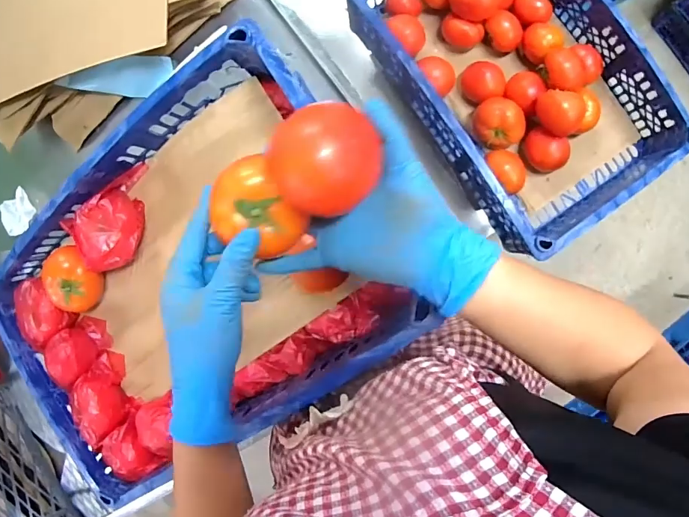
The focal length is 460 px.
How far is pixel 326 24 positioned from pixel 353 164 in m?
0.72

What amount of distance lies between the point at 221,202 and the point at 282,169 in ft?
0.20

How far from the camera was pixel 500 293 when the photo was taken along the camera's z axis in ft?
1.02

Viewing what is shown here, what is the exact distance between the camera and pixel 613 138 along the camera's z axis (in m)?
0.67

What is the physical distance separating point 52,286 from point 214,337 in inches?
12.73

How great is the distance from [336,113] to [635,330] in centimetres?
26.5

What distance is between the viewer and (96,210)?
1.513ft

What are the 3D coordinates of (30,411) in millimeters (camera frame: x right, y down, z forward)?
(-609, 278, 691)

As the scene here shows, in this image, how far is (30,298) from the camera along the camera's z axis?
0.49 meters

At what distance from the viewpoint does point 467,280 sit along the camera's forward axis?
0.32m

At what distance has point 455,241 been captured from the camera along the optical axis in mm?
308

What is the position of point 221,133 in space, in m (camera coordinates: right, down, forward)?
(-0.139, -0.138, 0.488)

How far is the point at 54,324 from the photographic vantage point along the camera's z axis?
0.51 metres

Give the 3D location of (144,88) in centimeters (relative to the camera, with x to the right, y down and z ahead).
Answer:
(-29.1, -24.0, 58.2)

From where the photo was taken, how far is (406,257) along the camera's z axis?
1.044 ft

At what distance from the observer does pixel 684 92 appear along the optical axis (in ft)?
3.92
